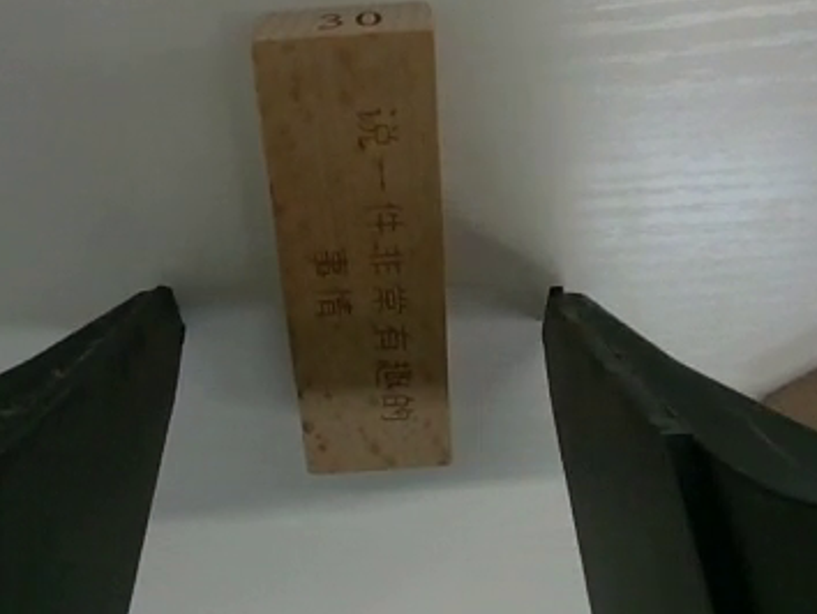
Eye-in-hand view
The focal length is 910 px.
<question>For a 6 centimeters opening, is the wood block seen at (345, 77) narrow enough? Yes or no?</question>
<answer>Yes.</answer>
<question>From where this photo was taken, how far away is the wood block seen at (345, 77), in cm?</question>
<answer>12.1</answer>
